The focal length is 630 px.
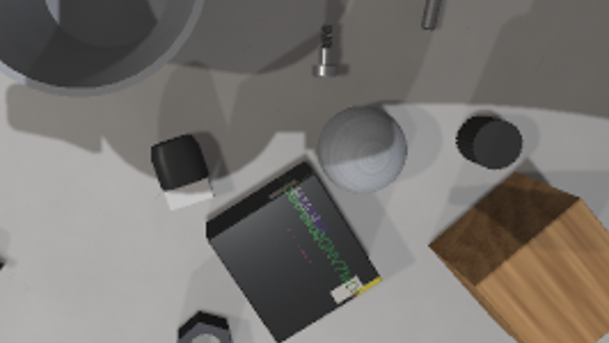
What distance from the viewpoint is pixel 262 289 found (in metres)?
0.290

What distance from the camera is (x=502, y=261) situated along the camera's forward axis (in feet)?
0.912

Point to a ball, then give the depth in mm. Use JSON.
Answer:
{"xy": [362, 149], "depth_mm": 274}

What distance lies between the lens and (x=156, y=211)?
0.303 meters

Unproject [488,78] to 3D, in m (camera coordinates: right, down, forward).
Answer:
(0.087, -0.045, 0.318)

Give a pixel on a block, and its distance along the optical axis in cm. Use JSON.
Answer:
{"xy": [543, 268], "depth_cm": 28.0}

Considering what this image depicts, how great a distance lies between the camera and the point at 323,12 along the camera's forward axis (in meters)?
0.298

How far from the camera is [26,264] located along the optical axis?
29.8 centimetres

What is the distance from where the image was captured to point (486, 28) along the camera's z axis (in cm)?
31.3

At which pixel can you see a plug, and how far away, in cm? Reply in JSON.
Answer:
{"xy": [182, 170], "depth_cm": 28.5}

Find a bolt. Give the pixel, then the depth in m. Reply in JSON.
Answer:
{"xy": [326, 56], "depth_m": 0.294}

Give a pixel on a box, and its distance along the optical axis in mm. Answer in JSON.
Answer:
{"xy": [291, 252], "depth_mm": 289}

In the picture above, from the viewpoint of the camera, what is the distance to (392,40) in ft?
1.006

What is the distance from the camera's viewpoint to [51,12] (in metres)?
0.273
